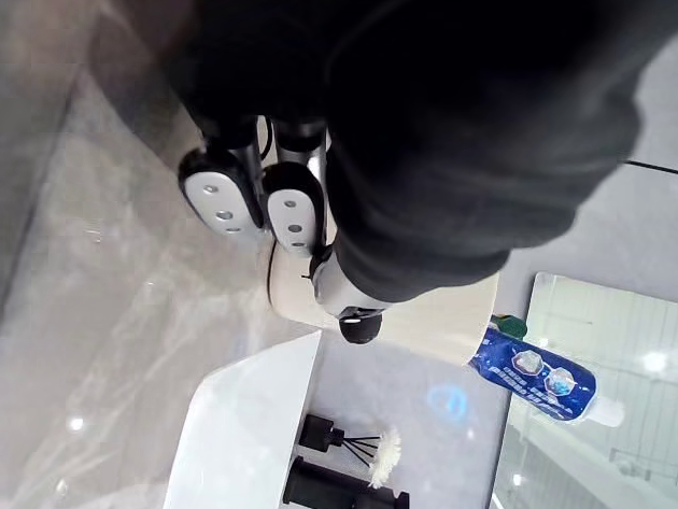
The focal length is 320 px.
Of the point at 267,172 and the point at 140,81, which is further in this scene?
the point at 140,81

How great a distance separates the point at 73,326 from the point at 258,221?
12.5 cm

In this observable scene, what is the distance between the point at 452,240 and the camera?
6.3 cm

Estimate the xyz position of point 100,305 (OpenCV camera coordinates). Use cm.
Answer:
(-12.4, 2.7, 17.7)

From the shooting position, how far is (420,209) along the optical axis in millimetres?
56

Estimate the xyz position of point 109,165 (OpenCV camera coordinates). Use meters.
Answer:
(-0.102, -0.040, 0.153)

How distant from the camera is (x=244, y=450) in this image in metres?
0.38

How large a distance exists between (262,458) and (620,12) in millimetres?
456

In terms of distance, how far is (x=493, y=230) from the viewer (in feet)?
0.19

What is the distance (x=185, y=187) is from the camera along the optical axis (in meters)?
0.10

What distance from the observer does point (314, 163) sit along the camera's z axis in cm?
10.7

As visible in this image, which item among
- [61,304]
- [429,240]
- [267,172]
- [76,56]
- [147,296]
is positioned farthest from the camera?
[147,296]

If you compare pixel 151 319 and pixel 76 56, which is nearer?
pixel 76 56

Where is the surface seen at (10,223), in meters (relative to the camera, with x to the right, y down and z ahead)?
(-0.126, -0.012, 0.131)

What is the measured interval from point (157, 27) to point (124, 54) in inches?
3.55

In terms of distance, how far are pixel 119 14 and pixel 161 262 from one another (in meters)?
0.12

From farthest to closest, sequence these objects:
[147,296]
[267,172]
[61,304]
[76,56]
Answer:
[147,296]
[61,304]
[76,56]
[267,172]

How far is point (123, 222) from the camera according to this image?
171mm

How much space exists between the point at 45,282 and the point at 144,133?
0.08 meters

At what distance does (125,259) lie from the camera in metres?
0.18

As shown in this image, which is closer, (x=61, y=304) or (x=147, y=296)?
(x=61, y=304)

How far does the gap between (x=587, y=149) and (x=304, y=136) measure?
0.233 ft

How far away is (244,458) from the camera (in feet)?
1.25
